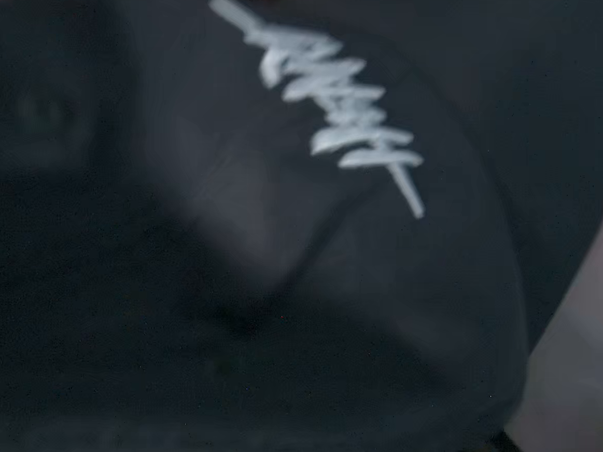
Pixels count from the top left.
(1) Estimate how far from the lens the surface at (x=207, y=405) is. Answer in cm.
Solution: Maybe 6.7 cm.
(2) How much distance separates the camera from the surface at (x=405, y=168)? Answer in cm.
Solution: Its depth is about 9.2 cm.
(3) Camera distance of the surface at (x=340, y=98)? Answer in cm.
Solution: 9.6 cm or so.
(4) Tell me the distance between the camera and the surface at (x=293, y=34). Answer in cm.
Solution: The depth is 10.1 cm.
(5) Between the surface at (x=340, y=98) and the surface at (x=405, y=168), how far is it? Answer in cm.
Solution: 2.6 cm
